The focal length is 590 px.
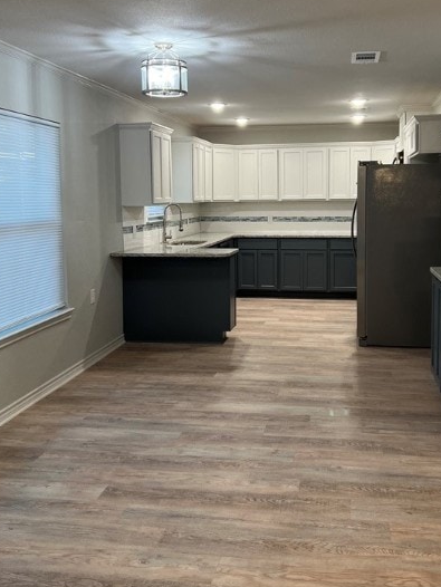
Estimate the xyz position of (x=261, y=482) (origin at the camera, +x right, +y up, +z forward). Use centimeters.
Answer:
(21, -96, 313)

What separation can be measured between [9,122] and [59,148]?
67 cm

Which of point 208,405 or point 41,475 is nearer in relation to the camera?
point 41,475

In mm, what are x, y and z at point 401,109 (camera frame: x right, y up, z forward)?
(2112, 2142, 6684)

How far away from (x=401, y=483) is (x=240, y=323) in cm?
393

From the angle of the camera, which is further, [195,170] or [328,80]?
[195,170]

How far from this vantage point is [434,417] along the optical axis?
3928mm

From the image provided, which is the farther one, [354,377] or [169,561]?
[354,377]

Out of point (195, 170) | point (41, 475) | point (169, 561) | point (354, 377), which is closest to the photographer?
point (169, 561)

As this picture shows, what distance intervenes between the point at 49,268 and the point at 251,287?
418cm

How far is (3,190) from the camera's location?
3933 mm

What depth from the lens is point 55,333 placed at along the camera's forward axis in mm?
4654

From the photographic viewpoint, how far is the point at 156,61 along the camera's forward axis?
3.55 metres

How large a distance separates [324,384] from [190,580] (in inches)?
98.8

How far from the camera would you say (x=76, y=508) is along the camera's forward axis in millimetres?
2938

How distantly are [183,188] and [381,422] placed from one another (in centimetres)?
445

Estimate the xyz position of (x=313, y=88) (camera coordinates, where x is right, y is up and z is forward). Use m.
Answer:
(0.89, 1.97, 5.53)

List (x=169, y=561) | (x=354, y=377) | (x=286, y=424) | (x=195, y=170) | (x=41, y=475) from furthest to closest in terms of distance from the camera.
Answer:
1. (x=195, y=170)
2. (x=354, y=377)
3. (x=286, y=424)
4. (x=41, y=475)
5. (x=169, y=561)

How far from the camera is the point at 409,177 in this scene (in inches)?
213

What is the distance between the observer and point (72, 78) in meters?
4.74

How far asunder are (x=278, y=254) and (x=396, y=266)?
9.37 ft

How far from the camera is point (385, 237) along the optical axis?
18.1 ft

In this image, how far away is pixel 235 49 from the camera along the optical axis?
398cm
